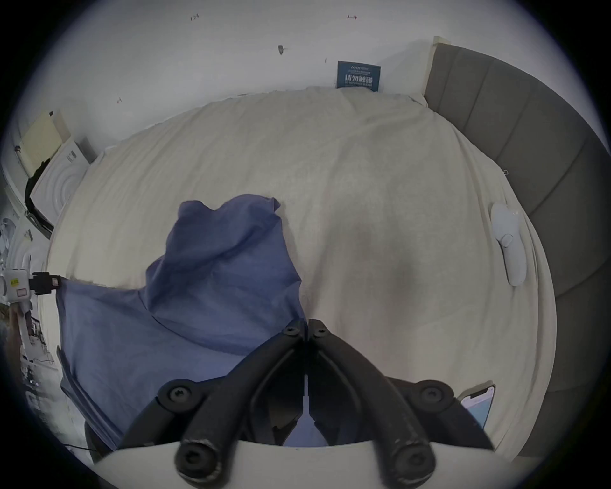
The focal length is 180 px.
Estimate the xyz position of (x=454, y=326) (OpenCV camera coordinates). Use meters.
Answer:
(0.156, 0.085, 0.135)

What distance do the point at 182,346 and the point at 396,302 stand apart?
22.5 cm

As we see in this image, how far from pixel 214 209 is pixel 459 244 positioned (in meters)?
0.321

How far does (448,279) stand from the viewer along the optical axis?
0.515 feet

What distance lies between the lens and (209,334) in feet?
0.483

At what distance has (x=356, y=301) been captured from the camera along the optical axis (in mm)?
159

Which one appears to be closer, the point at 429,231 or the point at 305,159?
the point at 429,231

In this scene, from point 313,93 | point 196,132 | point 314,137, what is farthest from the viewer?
point 313,93

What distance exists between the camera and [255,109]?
0.399 m

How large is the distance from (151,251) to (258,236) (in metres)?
0.170

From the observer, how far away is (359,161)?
0.799 ft

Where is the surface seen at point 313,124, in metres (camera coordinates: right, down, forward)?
(0.017, -0.241, 0.314)

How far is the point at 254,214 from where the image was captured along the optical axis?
0.616ft

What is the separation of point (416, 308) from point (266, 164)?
271 millimetres

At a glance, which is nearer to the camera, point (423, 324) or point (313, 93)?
point (423, 324)

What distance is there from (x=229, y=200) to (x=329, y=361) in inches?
8.74

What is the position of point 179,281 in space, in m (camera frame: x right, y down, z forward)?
(-0.141, 0.041, 0.168)

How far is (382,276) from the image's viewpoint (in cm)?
16.8

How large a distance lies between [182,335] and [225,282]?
3.13 inches

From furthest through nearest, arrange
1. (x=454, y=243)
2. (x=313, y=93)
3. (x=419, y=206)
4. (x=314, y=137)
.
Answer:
(x=313, y=93), (x=314, y=137), (x=419, y=206), (x=454, y=243)

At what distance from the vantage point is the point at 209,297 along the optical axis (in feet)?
0.533

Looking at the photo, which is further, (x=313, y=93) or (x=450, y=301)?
(x=313, y=93)

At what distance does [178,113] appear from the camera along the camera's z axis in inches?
23.41
